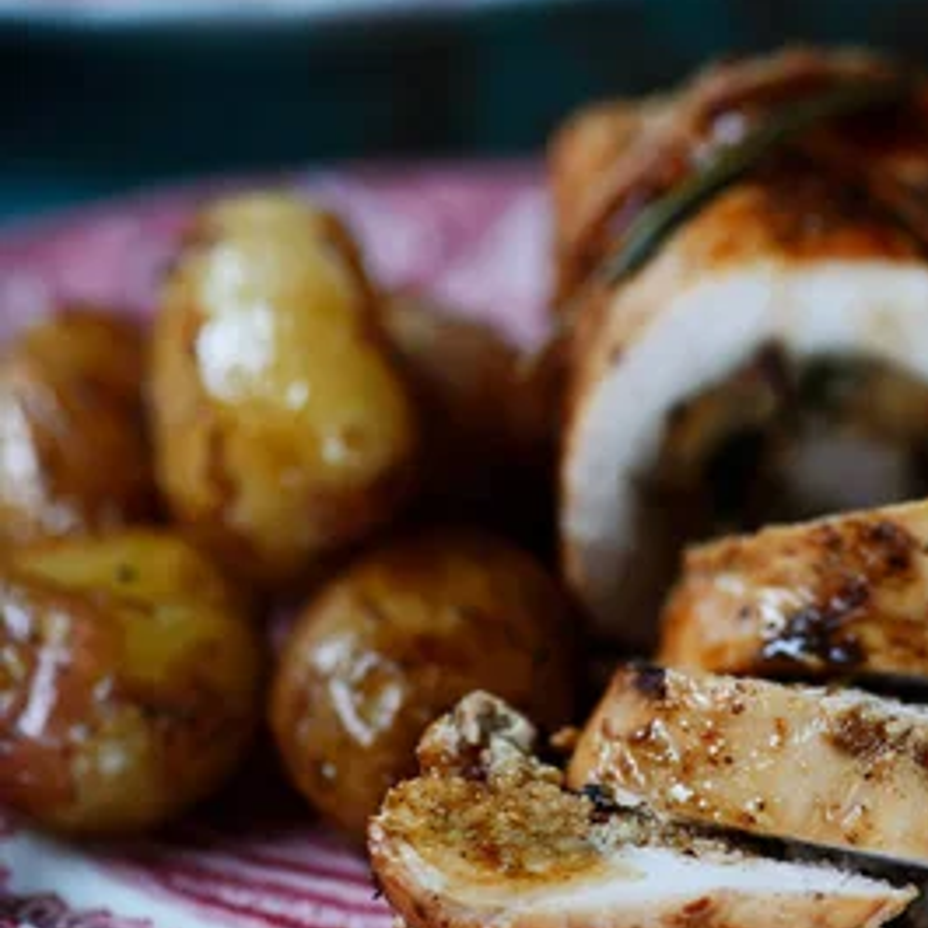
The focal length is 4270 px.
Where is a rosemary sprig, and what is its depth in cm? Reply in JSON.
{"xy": [740, 166], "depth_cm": 53.8}
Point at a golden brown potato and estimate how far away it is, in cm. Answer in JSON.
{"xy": [278, 390], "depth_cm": 52.7}
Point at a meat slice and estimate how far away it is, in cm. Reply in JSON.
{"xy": [880, 779], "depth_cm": 46.5}
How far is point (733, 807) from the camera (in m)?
0.47
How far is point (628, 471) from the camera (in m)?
0.54
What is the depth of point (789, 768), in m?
0.47
